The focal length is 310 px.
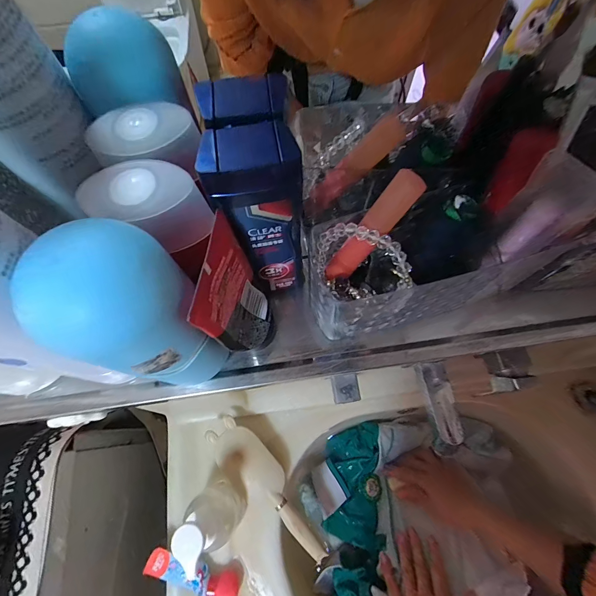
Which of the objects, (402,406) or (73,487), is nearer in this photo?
(73,487)

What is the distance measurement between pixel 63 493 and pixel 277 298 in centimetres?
35.9

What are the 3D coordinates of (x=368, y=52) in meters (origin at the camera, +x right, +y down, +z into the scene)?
(0.122, -0.422, 0.536)

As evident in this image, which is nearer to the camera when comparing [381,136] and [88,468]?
[381,136]

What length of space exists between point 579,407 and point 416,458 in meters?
0.280

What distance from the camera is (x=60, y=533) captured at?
0.343 metres

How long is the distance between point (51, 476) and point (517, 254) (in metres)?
0.488

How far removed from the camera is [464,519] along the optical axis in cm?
48.9

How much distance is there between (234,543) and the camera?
466 mm

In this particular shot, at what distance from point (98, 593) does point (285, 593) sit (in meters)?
0.247

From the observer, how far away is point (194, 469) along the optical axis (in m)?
0.492

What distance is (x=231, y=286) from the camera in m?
0.165

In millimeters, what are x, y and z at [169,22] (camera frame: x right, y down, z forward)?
(-675, -1448, 1638)

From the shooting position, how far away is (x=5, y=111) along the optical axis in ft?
0.472

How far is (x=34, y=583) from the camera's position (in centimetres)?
31.4

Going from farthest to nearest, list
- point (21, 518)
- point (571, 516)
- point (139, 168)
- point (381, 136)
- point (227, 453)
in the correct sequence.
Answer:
point (571, 516), point (227, 453), point (21, 518), point (381, 136), point (139, 168)

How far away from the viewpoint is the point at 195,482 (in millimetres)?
485

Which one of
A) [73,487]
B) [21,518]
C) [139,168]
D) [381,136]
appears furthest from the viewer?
[73,487]

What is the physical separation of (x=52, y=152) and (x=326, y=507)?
60.7 cm

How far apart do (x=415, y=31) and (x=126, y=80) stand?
501 millimetres

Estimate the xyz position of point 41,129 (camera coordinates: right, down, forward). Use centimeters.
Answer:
(-12.9, -8.5, 15.7)

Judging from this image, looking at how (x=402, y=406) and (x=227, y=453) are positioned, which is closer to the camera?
(x=227, y=453)

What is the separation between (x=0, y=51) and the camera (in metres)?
0.131
